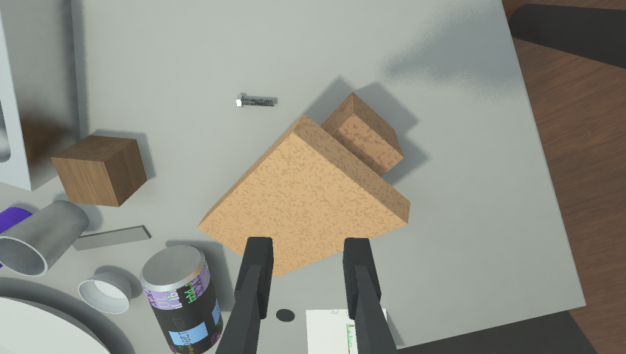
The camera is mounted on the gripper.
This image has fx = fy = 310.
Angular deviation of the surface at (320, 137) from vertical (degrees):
19
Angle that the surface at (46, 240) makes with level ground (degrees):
85
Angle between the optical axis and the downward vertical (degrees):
31
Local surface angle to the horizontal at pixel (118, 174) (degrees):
90
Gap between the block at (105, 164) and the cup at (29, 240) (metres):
0.057
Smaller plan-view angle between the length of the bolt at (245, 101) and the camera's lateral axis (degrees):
2
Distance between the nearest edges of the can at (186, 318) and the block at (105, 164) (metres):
0.083
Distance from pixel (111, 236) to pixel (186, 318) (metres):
0.132
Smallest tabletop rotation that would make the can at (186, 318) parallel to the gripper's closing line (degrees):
88
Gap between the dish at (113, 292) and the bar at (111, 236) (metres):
0.035
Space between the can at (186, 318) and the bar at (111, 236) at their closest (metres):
0.020
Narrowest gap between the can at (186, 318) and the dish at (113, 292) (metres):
0.052
